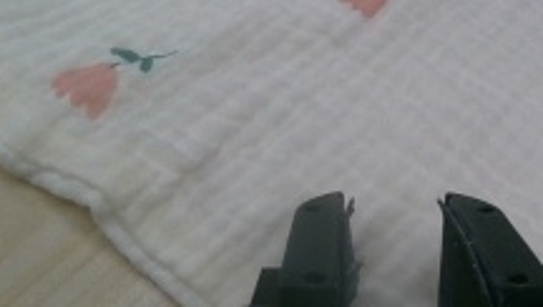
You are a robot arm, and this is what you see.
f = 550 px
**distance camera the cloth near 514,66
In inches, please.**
6.3 in

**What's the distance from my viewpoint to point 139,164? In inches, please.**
5.1 in

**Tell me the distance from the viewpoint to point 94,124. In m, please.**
0.136 m

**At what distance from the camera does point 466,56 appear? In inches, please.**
6.3 in

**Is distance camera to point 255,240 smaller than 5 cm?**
no

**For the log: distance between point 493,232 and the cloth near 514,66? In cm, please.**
9.6 cm

